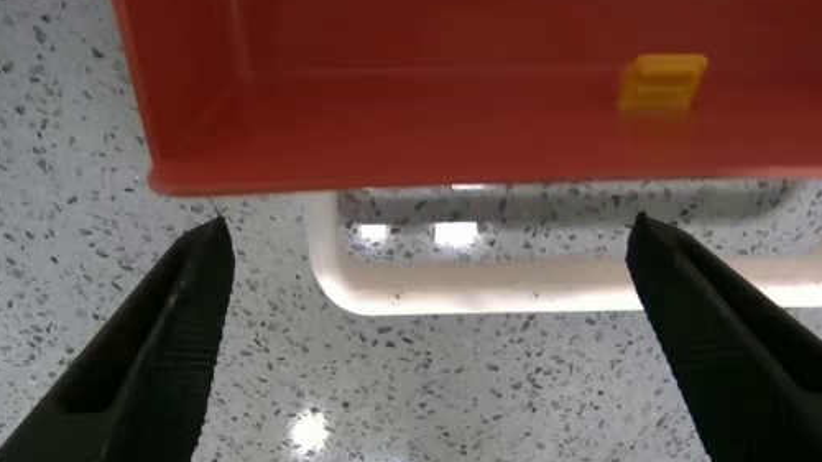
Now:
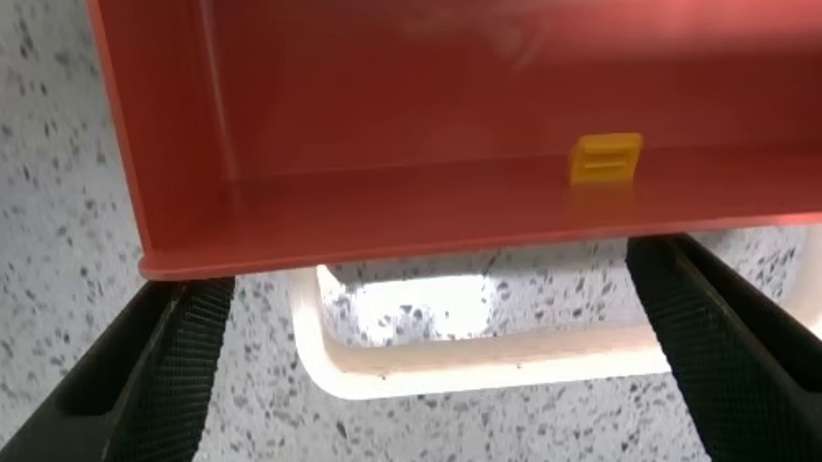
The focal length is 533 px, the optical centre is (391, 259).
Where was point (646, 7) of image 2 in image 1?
out of view
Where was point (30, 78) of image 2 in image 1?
out of view
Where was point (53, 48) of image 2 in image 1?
out of view
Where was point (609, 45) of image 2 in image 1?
out of view
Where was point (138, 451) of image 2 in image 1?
on the gripper
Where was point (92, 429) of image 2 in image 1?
on the gripper
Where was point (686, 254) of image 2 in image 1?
on the gripper
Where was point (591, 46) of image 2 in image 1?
out of view
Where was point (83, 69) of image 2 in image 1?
out of view
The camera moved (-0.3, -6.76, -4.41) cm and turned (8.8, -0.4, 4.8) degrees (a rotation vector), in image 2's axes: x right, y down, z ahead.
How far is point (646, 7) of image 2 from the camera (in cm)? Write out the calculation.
Match in image 1: out of view, so can't triangulate
Estimated depth ≈ 14.4 cm
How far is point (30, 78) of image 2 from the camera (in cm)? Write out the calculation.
Match in image 1: out of view, so can't triangulate
Estimated depth ≈ 14.7 cm
